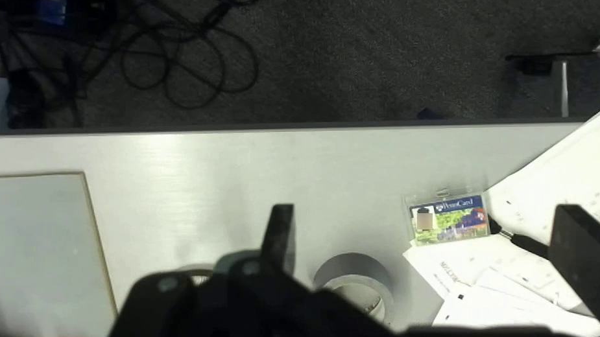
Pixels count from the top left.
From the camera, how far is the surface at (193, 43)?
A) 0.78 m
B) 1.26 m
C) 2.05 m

B) 1.26 m

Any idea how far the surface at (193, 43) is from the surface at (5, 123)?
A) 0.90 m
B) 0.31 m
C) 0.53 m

C) 0.53 m

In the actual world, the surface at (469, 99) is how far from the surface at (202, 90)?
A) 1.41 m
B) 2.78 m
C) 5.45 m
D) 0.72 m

D) 0.72 m

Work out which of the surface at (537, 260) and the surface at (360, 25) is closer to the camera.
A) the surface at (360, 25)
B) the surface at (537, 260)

B) the surface at (537, 260)

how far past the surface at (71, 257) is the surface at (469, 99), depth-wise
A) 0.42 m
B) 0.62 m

B) 0.62 m

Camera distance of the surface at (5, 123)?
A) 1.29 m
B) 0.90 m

A) 1.29 m

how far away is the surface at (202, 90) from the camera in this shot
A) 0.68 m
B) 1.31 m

B) 1.31 m

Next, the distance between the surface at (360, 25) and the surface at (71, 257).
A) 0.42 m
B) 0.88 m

B) 0.88 m

